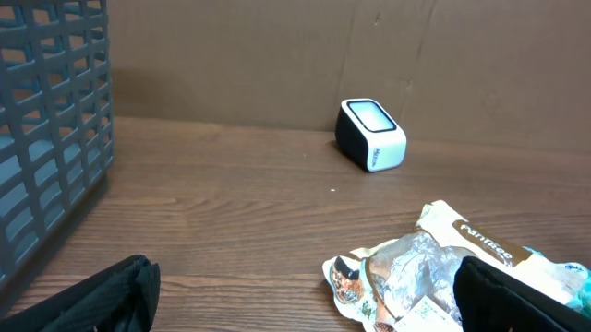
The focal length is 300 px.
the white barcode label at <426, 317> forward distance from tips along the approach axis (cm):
10
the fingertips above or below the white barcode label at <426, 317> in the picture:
above
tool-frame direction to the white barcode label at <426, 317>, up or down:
down
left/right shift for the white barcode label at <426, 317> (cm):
right by 11
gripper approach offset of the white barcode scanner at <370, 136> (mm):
393
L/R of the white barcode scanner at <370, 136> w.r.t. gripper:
right
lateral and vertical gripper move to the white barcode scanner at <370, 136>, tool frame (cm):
right by 12, then down by 10
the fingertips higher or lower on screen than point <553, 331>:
higher
